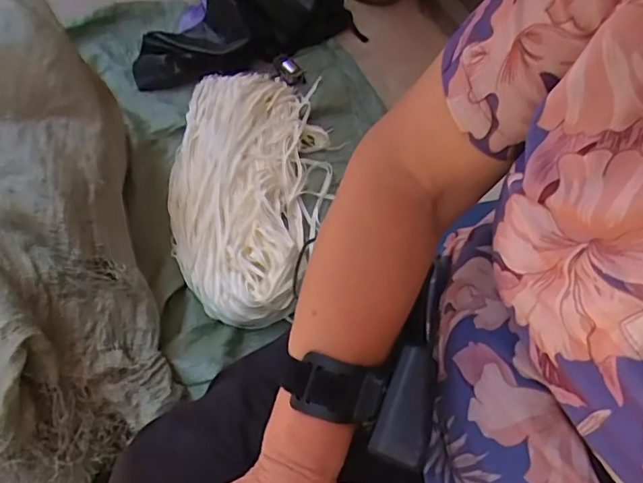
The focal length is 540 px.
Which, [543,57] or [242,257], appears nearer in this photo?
[543,57]

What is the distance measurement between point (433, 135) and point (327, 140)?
28.57 inches

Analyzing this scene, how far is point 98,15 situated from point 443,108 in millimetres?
1052

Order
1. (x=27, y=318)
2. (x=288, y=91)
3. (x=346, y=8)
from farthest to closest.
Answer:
1. (x=346, y=8)
2. (x=288, y=91)
3. (x=27, y=318)

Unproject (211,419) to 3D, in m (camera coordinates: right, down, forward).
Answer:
(-0.084, 0.136, 0.411)

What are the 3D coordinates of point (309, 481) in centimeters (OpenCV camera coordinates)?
(-0.7, 14.3, 32.0)

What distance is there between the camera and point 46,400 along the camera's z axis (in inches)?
23.26

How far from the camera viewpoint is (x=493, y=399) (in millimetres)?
324

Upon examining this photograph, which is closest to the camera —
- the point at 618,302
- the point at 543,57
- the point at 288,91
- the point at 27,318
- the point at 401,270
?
the point at 618,302

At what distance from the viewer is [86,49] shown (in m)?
1.107

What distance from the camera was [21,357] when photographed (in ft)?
1.745

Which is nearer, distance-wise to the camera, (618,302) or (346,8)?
(618,302)

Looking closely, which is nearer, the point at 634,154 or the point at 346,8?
the point at 634,154

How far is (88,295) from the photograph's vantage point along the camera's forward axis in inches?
26.44

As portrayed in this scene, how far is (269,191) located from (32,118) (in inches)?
14.19

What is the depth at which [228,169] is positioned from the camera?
3.061ft

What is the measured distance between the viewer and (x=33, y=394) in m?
0.582

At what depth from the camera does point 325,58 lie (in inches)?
45.58

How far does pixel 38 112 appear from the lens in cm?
69.4

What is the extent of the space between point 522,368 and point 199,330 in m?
0.539

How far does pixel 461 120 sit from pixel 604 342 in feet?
0.417

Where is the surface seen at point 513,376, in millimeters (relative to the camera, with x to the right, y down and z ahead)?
(114, 80, 319)

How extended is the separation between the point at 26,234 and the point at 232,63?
63.2 cm
